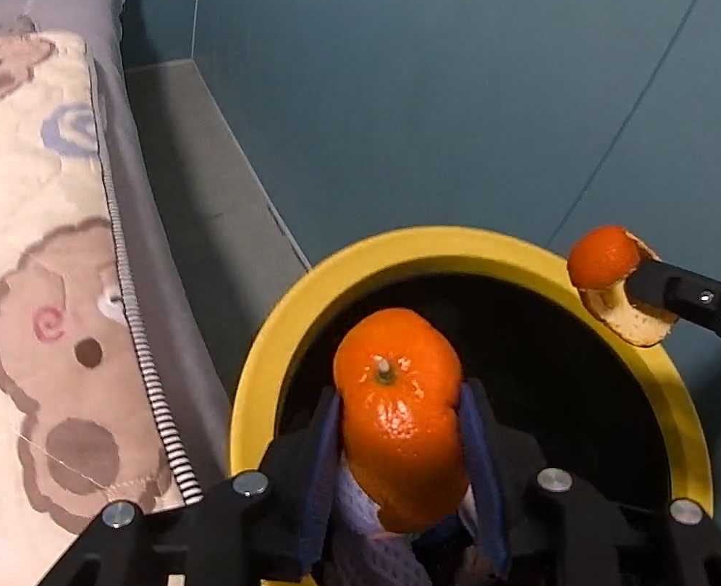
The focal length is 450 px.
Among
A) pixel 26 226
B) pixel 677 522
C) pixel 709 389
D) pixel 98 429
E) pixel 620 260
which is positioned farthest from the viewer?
pixel 709 389

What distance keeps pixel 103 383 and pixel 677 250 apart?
0.40 meters

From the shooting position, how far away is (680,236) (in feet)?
0.94

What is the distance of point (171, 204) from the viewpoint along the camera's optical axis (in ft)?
3.24

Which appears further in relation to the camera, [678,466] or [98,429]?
[678,466]

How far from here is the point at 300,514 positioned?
7.6 cm

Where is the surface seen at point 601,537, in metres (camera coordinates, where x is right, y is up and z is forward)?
(0.039, -0.041, 0.057)

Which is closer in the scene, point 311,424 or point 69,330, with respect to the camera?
point 311,424

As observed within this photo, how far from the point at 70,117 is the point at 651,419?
516 millimetres

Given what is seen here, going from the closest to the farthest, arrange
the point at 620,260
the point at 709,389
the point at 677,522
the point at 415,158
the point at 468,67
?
the point at 677,522 < the point at 620,260 < the point at 709,389 < the point at 468,67 < the point at 415,158

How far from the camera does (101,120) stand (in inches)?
13.79

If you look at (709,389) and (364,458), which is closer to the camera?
(364,458)

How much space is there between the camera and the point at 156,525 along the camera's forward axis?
0.236 ft

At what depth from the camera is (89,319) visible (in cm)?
21.1

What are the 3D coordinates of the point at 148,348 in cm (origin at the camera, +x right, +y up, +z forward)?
(-11.6, -3.0, 22.1)

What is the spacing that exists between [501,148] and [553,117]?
0.244 feet

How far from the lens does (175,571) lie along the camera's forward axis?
68 millimetres

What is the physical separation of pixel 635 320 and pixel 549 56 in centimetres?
29.5

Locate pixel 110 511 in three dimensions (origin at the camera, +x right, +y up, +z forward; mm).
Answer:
(-50, -42, 69)

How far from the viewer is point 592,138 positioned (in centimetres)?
33.0

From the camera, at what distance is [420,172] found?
545 millimetres

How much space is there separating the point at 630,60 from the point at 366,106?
39.6cm

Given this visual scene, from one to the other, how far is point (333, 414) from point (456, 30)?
45.8 cm
